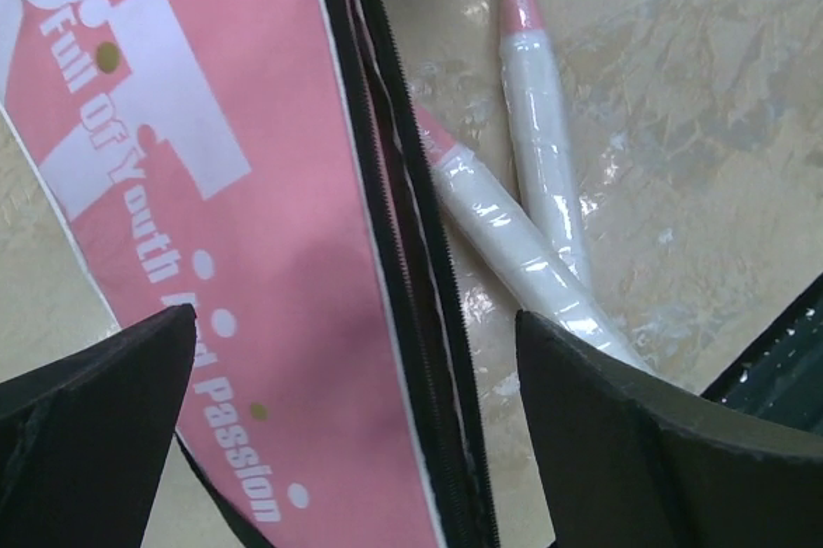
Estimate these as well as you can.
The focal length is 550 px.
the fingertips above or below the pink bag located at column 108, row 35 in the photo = below
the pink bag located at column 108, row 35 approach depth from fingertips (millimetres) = 116
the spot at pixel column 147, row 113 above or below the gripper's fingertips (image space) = above
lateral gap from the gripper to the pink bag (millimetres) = left 97
